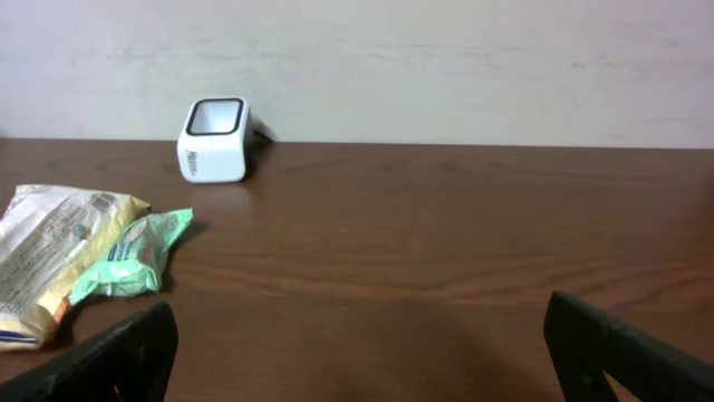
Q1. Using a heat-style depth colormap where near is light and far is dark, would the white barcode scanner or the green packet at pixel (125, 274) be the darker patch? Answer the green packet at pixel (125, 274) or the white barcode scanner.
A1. the white barcode scanner

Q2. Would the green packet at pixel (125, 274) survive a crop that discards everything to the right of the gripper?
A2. yes

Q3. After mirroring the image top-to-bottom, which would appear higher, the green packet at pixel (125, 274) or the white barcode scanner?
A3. the green packet

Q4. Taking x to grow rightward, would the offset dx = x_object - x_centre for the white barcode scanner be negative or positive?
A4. negative

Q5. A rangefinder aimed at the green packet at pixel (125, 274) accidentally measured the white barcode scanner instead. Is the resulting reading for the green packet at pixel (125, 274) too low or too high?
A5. too high

